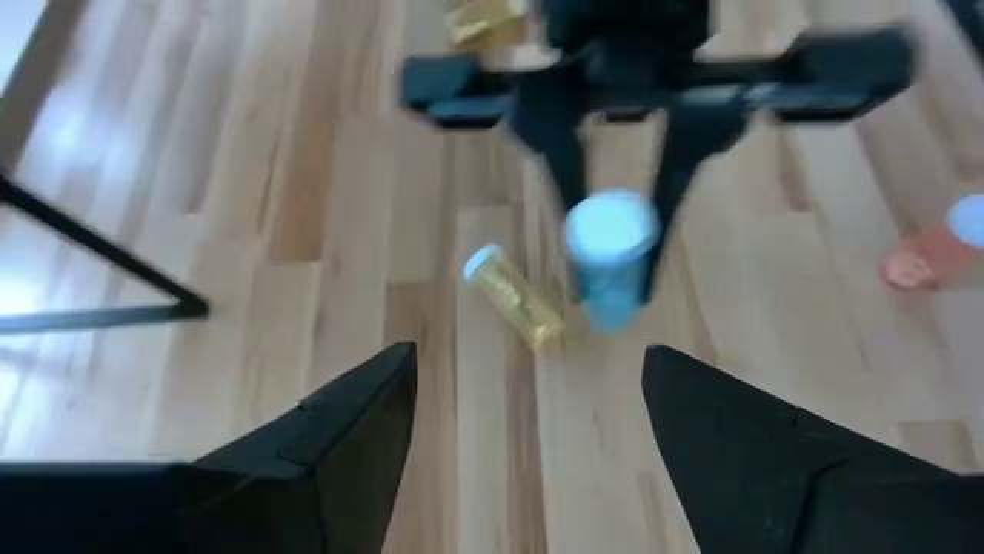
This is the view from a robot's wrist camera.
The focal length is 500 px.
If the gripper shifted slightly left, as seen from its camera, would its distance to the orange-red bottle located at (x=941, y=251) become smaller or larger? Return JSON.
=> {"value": "larger"}
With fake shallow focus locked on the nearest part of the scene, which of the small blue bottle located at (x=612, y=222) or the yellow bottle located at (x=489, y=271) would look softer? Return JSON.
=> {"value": "the yellow bottle"}
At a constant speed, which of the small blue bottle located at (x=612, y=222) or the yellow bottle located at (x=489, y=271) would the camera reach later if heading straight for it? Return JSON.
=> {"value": "the yellow bottle"}
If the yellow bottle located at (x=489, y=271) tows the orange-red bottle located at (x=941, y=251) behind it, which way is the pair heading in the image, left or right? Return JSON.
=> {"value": "left"}
